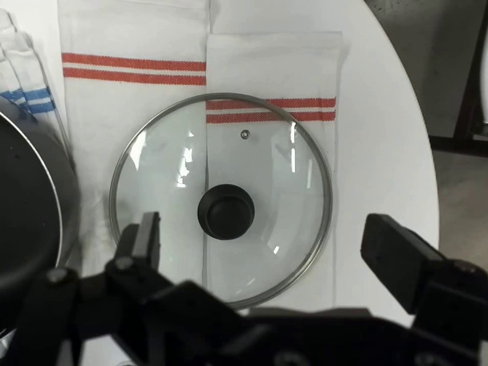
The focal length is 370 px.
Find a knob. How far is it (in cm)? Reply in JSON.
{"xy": [226, 212], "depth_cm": 37.8}
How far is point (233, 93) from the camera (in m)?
0.40
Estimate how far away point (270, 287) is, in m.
0.44
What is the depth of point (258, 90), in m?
0.40
